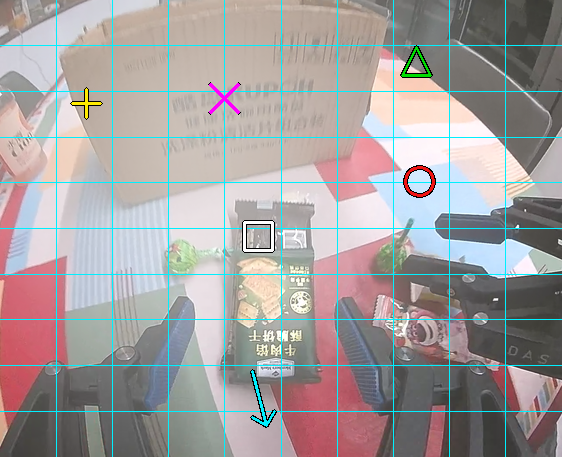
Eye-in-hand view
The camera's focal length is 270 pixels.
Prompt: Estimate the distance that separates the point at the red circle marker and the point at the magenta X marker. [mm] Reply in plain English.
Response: Just about 216 mm.

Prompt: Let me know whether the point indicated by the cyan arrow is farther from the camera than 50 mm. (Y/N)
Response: Y

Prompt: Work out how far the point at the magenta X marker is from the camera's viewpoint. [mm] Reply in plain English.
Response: Estimated at 166 mm.

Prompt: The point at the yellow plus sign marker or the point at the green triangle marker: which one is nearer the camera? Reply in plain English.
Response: The point at the yellow plus sign marker, by the look of it.

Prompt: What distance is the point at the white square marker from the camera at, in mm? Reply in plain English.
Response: 186 mm or so.

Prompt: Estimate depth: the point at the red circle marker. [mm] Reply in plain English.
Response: Close to 262 mm.

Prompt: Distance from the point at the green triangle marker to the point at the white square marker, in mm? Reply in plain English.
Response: Just about 1828 mm.

